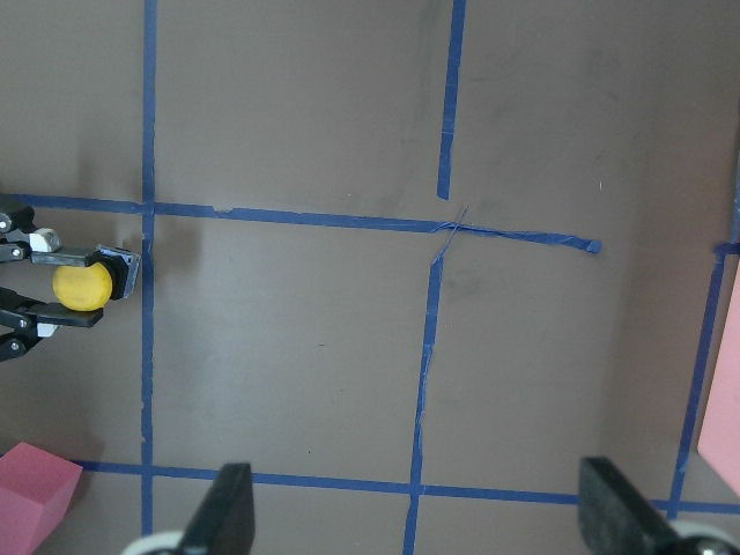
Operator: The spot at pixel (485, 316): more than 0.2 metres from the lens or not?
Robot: Yes
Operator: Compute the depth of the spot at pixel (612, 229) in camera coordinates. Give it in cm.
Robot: 44.2 centimetres
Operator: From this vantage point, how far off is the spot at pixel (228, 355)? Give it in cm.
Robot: 46.2 centimetres
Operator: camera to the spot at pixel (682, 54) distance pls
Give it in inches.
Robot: 16.6 inches
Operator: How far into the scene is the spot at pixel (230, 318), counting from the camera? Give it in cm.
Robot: 45.7 centimetres
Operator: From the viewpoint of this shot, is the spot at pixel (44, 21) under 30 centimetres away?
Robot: No
